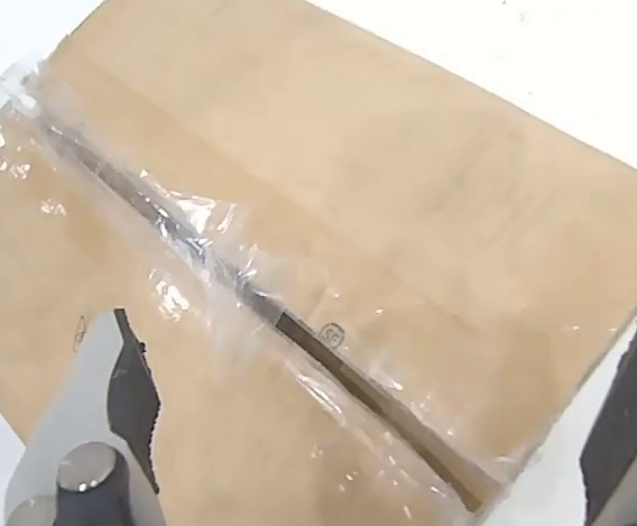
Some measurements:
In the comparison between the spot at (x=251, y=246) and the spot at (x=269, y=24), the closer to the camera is the spot at (x=251, y=246).
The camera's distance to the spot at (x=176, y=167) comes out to 25.2 centimetres.
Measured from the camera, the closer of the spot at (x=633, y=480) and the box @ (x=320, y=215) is the spot at (x=633, y=480).
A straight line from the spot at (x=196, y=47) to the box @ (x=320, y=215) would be 12.0 centimetres long.
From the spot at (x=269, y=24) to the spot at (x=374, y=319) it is 15.7 centimetres.
